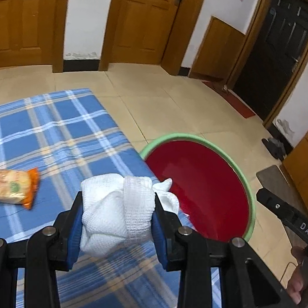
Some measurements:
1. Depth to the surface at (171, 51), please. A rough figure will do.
~196 centimeters
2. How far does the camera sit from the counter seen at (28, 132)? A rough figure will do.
~22 centimeters
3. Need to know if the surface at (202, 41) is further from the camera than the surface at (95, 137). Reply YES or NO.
YES
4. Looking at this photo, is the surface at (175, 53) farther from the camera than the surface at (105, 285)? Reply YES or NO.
YES
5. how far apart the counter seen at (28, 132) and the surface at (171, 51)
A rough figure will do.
~216 centimeters
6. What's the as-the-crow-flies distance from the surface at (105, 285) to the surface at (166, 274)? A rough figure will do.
~7 centimeters
